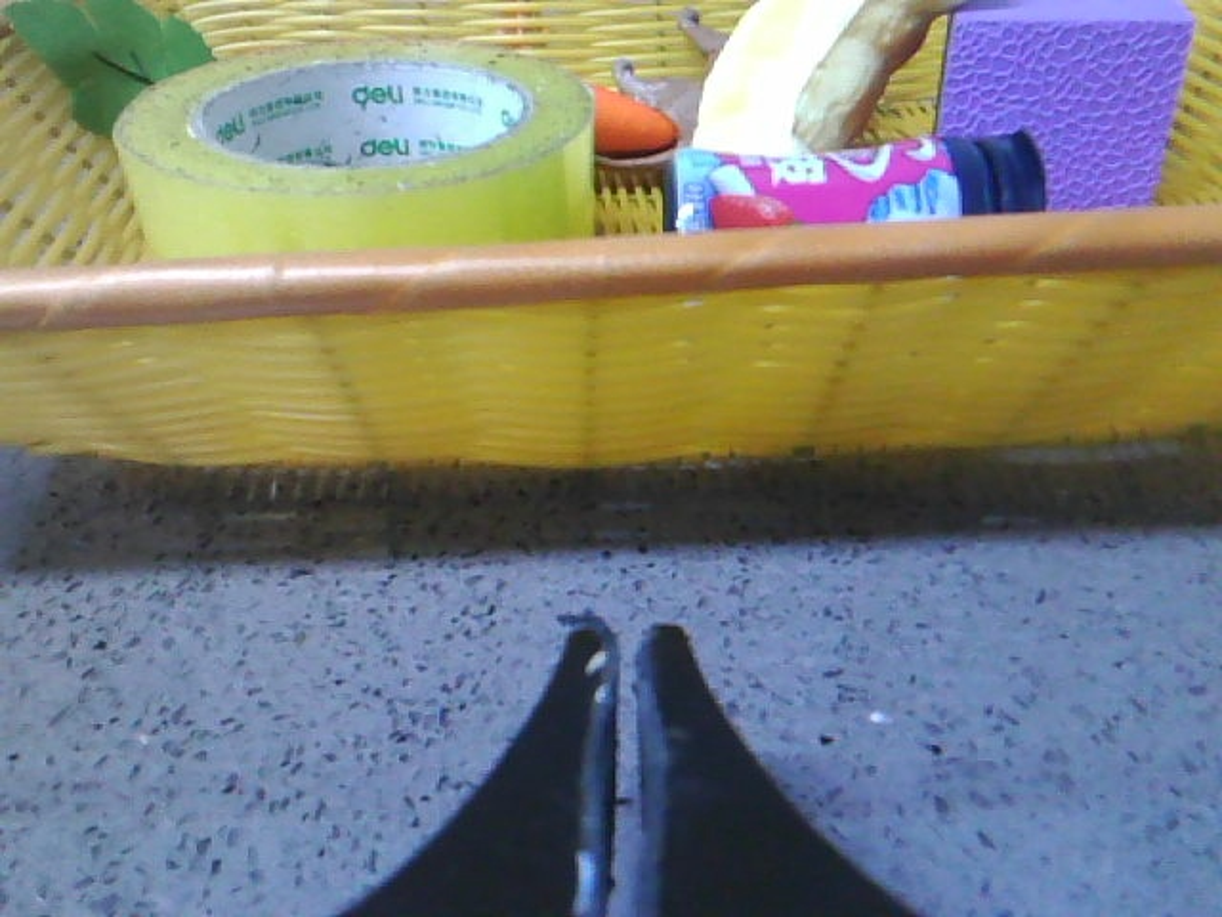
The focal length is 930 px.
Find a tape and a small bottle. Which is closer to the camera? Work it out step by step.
Tape: pixel (346, 144), depth: about 26.7 cm
Small bottle: pixel (927, 176), depth: about 20.1 cm
Compare the depths: 20.1 < 26.7
Answer: small bottle
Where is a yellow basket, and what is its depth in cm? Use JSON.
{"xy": [631, 344], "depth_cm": 15.3}
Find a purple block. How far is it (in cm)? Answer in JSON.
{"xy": [1083, 75], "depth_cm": 25.3}
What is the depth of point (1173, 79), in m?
0.249
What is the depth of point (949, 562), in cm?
18.7
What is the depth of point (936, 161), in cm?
20.2
